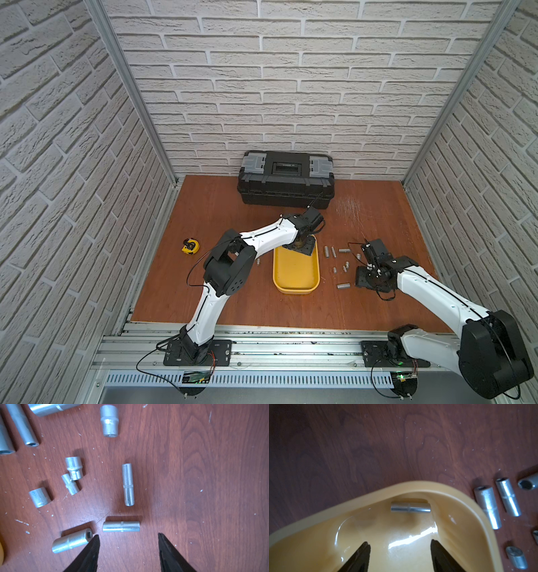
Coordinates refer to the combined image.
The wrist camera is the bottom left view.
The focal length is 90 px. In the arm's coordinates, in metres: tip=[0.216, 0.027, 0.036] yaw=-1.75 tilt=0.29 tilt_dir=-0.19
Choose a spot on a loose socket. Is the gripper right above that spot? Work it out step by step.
Loose socket: pixel (121, 526)
Where the gripper would land: (131, 528)
Gap right in the image ≈ -0.014 m
Gap up in the image ≈ 0.003 m
Image right, in the arm's axes = (cos(yaw), sin(yaw)) = (cos(-1.75), sin(-1.75)) = (-0.178, -0.984)
Image up, in the arm's axes = (-sin(yaw), cos(yaw)) = (0.984, -0.178)
Move = gap right · image right + gap up · image up = -0.014 · (-0.178, -0.984) + 0.003 · (0.984, -0.178) = (0.005, 0.013) m
New position = tip + move = (0.216, 0.027) + (0.005, 0.013) = (0.221, 0.040) m
Length of the move = √(0.005² + 0.013²) = 0.014 m
Lined up (within 0.02 m)? 0.014 < 0.02, so yes
